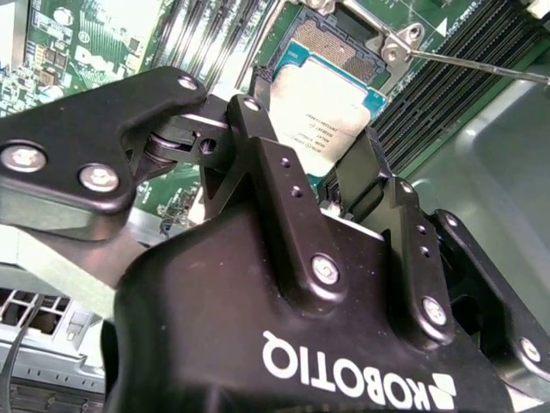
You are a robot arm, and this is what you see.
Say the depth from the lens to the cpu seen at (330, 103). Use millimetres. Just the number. 128
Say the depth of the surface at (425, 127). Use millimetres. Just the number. 198
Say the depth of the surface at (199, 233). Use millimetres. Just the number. 63
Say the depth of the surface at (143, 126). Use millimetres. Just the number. 80
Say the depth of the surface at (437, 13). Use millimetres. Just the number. 159
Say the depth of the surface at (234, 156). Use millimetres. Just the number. 105
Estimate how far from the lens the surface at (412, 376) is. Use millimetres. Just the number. 61
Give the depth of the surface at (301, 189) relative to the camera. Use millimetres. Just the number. 76
